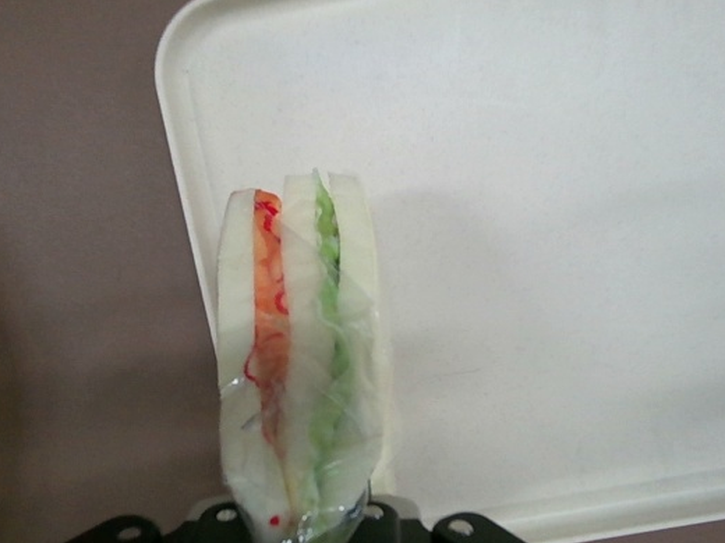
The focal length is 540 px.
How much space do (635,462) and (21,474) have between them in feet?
0.978

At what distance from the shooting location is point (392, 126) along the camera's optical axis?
24.1 cm

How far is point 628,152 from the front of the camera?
237mm

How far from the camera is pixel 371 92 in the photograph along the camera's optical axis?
24.0cm

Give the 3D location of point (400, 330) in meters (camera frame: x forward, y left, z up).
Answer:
(0.248, -0.018, -0.027)

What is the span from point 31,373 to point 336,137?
0.606 ft

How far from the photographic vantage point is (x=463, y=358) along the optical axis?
0.248 metres

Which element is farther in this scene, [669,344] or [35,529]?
[35,529]

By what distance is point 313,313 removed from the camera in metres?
0.125

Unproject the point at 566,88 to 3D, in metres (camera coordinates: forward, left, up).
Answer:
(0.236, -0.089, 0.080)

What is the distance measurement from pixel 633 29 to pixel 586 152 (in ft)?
0.179

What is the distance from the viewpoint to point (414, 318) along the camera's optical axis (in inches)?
9.75

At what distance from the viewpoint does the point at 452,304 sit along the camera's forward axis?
24.6cm

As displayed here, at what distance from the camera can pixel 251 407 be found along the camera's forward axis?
116mm

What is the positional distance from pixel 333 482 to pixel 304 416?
0.015 meters

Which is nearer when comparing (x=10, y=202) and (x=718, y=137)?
(x=718, y=137)

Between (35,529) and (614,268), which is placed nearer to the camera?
(614,268)

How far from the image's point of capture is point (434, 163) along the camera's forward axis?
0.241 meters

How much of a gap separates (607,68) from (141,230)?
0.220 metres

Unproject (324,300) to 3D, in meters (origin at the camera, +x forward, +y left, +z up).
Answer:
(0.127, 0.009, -0.007)

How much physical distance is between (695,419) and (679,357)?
0.103ft
